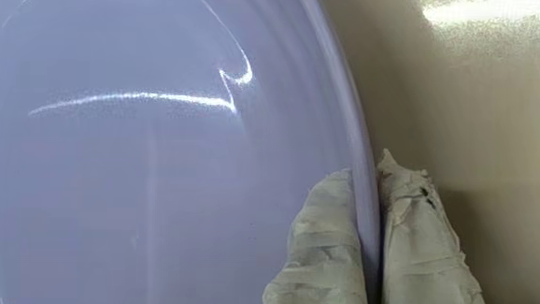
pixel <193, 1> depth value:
16.9 centimetres
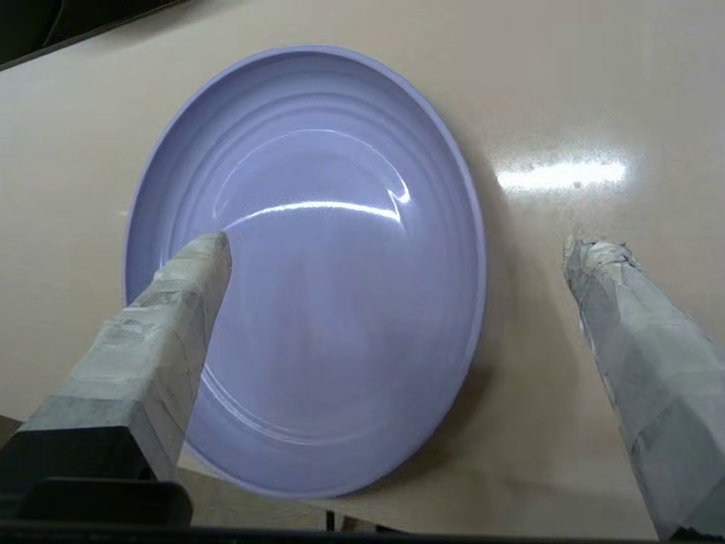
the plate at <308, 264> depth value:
23.0 centimetres
